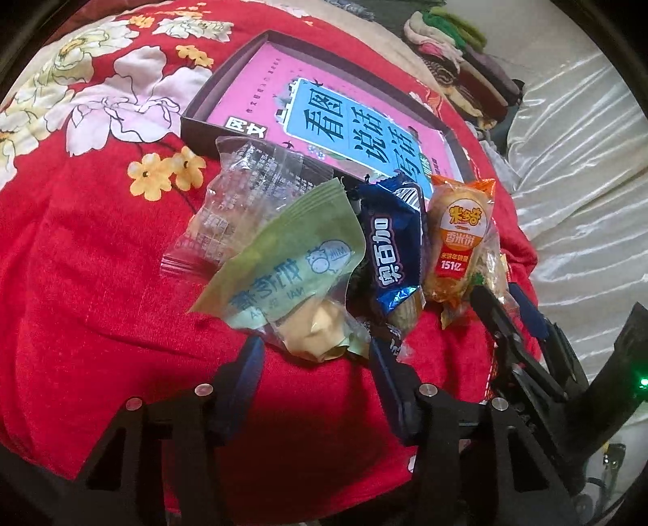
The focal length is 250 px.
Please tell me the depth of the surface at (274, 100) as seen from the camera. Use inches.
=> about 6.9 inches
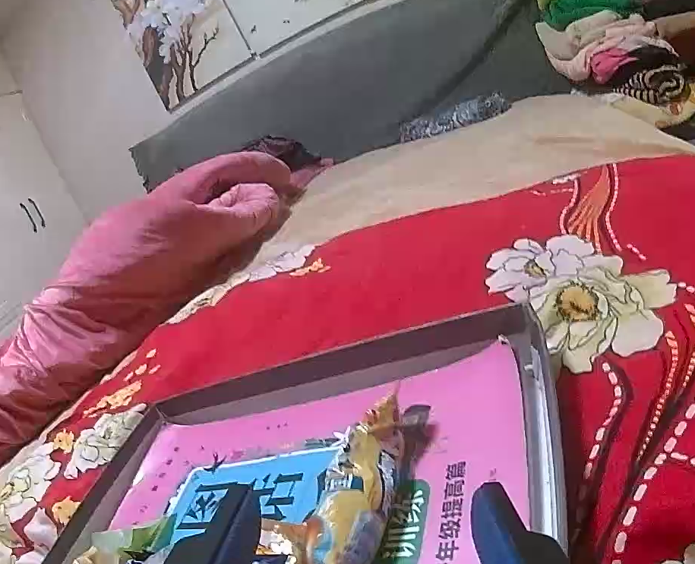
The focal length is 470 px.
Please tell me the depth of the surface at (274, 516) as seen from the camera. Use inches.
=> about 8.4 inches
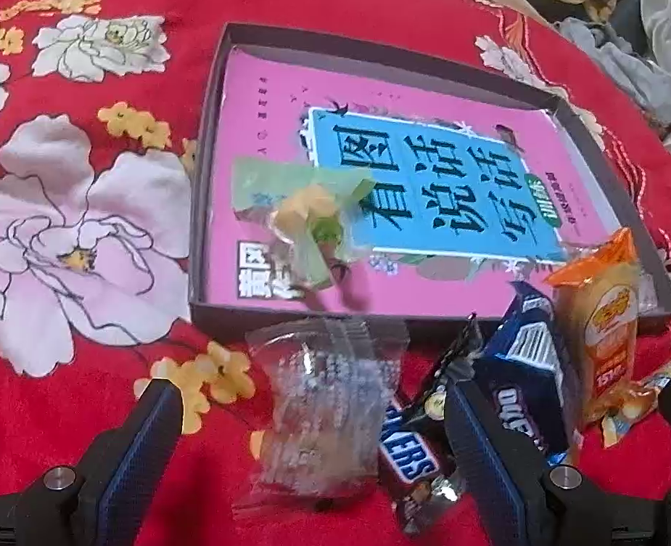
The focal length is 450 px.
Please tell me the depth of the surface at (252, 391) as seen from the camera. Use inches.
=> about 6.3 inches
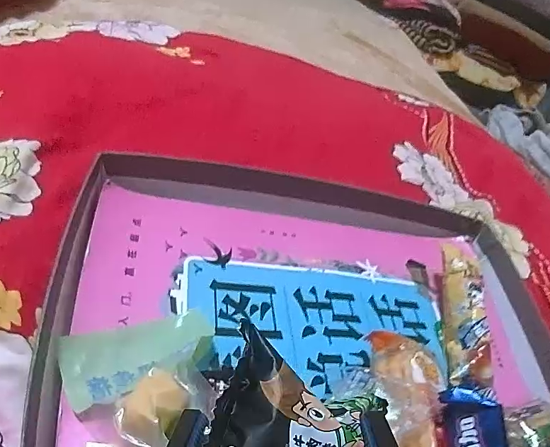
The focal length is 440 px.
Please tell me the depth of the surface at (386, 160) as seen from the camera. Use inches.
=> about 16.9 inches
